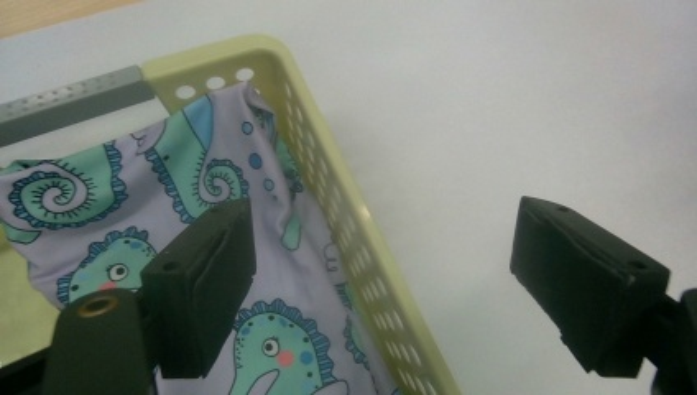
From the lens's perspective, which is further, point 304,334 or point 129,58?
point 129,58

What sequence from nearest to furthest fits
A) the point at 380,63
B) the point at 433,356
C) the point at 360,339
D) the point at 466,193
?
the point at 433,356
the point at 360,339
the point at 466,193
the point at 380,63

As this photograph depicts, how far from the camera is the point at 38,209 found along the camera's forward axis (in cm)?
16.2

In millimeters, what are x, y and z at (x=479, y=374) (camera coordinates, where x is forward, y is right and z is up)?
(209, 77, -104)

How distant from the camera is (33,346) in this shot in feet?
0.63

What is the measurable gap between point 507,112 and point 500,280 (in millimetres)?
126

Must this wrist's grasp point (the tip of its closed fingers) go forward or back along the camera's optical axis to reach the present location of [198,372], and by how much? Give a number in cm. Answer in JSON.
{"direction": "back", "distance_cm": 4.6}

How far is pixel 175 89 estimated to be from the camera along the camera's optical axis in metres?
0.17

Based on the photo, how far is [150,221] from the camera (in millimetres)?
189

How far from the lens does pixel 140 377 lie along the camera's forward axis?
4.8 centimetres

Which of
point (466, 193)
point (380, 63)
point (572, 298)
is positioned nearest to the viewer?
point (572, 298)

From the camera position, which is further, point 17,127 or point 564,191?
point 564,191

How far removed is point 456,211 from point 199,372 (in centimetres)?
20.2

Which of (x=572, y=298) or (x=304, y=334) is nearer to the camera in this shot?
(x=572, y=298)

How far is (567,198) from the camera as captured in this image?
9.88 inches

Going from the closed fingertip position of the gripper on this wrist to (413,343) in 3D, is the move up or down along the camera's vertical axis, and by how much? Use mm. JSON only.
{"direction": "down", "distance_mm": 50}

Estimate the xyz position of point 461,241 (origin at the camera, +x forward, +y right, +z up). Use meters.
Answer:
(0.235, 0.074, -0.029)

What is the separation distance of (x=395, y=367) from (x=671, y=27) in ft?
1.23

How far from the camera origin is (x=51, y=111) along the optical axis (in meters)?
0.15

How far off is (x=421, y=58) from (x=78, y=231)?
0.25 m

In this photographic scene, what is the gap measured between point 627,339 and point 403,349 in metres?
0.10

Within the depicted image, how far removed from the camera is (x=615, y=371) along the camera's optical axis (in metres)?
0.07

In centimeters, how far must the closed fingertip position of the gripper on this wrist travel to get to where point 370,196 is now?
12.6

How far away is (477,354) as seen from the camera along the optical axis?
213 millimetres

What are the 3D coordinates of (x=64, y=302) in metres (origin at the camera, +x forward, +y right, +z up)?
(0.171, -0.137, -0.050)

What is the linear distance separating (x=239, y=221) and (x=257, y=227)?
0.11 meters

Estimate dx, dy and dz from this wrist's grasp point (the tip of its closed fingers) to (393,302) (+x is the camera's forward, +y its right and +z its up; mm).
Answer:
(31, 9, -35)
